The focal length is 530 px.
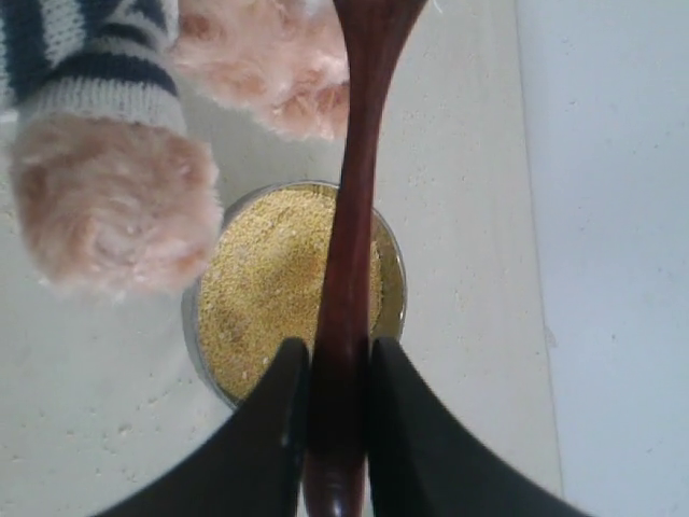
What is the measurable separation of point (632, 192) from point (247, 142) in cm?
31.1

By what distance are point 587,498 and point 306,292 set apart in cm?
39.1

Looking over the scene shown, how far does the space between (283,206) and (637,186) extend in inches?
11.79

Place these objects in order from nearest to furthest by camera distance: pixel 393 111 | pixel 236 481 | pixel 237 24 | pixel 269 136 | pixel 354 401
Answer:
pixel 236 481
pixel 354 401
pixel 237 24
pixel 269 136
pixel 393 111

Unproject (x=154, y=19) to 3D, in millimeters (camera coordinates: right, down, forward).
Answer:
(-52, -60, 150)

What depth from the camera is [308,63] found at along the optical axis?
185 millimetres

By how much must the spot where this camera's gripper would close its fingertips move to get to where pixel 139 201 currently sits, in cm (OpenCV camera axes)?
(-4.8, -4.0, 0.7)

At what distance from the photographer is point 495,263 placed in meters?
0.48

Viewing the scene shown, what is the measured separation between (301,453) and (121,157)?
8.2 cm

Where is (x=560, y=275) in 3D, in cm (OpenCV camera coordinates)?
(20.4, 3.7, 49.9)

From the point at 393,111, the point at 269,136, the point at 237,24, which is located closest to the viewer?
the point at 237,24

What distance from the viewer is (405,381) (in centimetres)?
9.6

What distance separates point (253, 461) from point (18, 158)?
4.00 inches

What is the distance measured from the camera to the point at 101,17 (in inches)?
5.26

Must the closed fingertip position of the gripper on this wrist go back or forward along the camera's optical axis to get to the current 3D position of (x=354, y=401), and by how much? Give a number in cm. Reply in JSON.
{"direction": "back", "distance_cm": 1.8}

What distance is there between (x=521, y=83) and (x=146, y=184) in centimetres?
44.8

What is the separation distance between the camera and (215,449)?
0.07 m

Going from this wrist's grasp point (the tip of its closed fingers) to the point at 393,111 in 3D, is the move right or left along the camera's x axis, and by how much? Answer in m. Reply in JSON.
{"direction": "right", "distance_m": 0.040}

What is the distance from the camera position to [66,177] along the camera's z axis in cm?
12.6

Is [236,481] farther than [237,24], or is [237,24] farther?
[237,24]

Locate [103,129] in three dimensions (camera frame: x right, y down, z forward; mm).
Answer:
(-59, -26, 132)

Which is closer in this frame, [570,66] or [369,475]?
[369,475]

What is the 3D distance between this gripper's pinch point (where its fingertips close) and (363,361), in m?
0.02

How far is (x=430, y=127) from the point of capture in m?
0.43

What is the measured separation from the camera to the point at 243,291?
0.960 feet

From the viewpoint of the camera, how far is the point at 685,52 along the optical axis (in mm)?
385

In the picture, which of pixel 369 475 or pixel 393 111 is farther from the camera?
pixel 393 111
